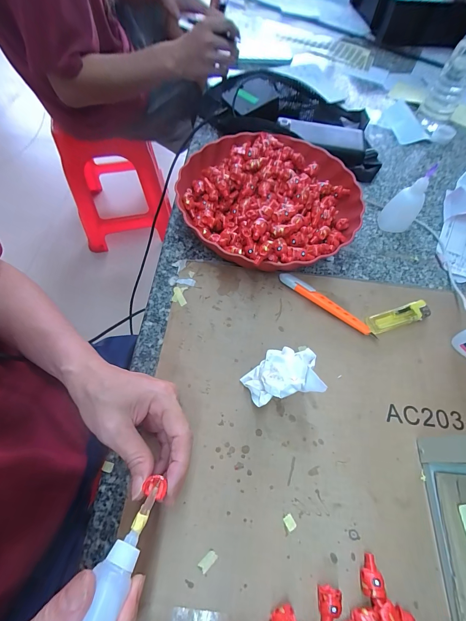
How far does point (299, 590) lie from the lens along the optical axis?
0.226 metres

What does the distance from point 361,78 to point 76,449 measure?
0.906 meters

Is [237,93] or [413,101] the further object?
[413,101]

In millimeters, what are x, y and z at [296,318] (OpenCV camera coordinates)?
(75, 9, 341)

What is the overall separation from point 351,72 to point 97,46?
1.841ft

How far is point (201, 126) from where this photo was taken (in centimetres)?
52.0

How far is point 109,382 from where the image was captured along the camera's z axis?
0.236 m

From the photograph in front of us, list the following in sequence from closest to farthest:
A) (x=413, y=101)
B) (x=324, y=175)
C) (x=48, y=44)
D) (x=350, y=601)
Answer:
(x=350, y=601)
(x=324, y=175)
(x=48, y=44)
(x=413, y=101)

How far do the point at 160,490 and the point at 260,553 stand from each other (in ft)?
0.354

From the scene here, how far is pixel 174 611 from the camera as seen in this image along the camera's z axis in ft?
0.709

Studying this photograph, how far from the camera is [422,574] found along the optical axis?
23.7cm

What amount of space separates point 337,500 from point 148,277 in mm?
1319

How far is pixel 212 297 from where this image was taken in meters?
0.350

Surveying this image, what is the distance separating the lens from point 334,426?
289mm

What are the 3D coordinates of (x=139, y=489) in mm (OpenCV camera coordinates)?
(-68, 130, 208)

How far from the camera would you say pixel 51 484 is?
0.326 metres

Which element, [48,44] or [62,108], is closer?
[48,44]

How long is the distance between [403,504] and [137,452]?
0.240 metres

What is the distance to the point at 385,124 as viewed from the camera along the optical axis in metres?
0.563

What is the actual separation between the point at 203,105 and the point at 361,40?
1.870 feet

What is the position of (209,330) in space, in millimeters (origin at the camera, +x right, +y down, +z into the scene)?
(-27, 23, 330)

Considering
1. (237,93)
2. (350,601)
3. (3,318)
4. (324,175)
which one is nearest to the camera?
(350,601)
